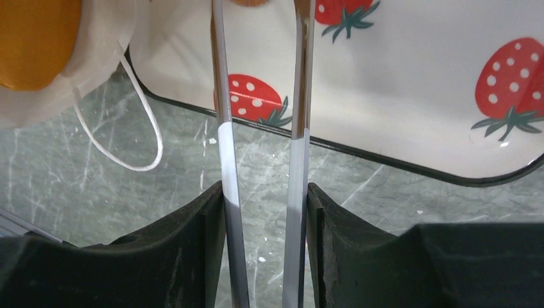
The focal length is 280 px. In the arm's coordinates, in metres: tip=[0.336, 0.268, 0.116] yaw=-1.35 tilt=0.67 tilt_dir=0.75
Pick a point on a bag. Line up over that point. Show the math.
Bag: at (108, 16)
Going straight down, the gripper lands at: (266, 187)
Offset right in the image ≈ -0.188 m
Offset up in the image ≈ 0.106 m
Image right, in the arm's axes = (cos(yaw), sin(yaw)) = (cos(-1.35), sin(-1.35)) = (0.219, -0.976)
Image up, in the arm's axes = (-sin(yaw), cos(yaw)) = (0.976, 0.219)
Move = offset right * image right + offset up * image up = -0.188 * (0.219, -0.976) + 0.106 * (0.976, 0.219) = (0.062, 0.207) m
Target = tip + move = (0.336, 0.268) + (0.062, 0.207) = (0.398, 0.475) m
Distance to move = sqrt(0.062^2 + 0.207^2) = 0.216 m
Lined up already (within 0.02 m)? 0.216 >= 0.02, so no
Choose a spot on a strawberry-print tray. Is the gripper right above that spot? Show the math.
Strawberry-print tray: at (427, 90)
Going straight down, the gripper lands at: (266, 187)
Offset right in the image ≈ 0.081 m
Offset up in the image ≈ 0.045 m
Image right, in the arm's axes = (cos(yaw), sin(yaw)) = (cos(-1.35), sin(-1.35)) = (0.219, -0.976)
Image up, in the arm's axes = (-sin(yaw), cos(yaw)) = (0.976, 0.219)
Move = offset right * image right + offset up * image up = 0.081 * (0.219, -0.976) + 0.045 * (0.976, 0.219) = (0.062, -0.069) m
Target = tip + move = (0.336, 0.268) + (0.062, -0.069) = (0.398, 0.199) m
Distance to move = sqrt(0.062^2 + (-0.069)^2) = 0.093 m
Lined up (within 0.02 m)? 0.093 >= 0.02, so no
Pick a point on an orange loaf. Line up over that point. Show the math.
Orange loaf: at (38, 22)
Going straight down, the gripper lands at: (266, 187)
Offset right in the image ≈ -0.216 m
Offset up in the image ≈ 0.097 m
Image right, in the arm's axes = (cos(yaw), sin(yaw)) = (cos(-1.35), sin(-1.35)) = (0.219, -0.976)
Image up, in the arm's axes = (-sin(yaw), cos(yaw)) = (0.976, 0.219)
Move = offset right * image right + offset up * image up = -0.216 * (0.219, -0.976) + 0.097 * (0.976, 0.219) = (0.047, 0.232) m
Target = tip + move = (0.336, 0.268) + (0.047, 0.232) = (0.383, 0.500) m
Distance to move = sqrt(0.047^2 + 0.232^2) = 0.237 m
Lined up already (within 0.02 m)? 0.237 >= 0.02, so no
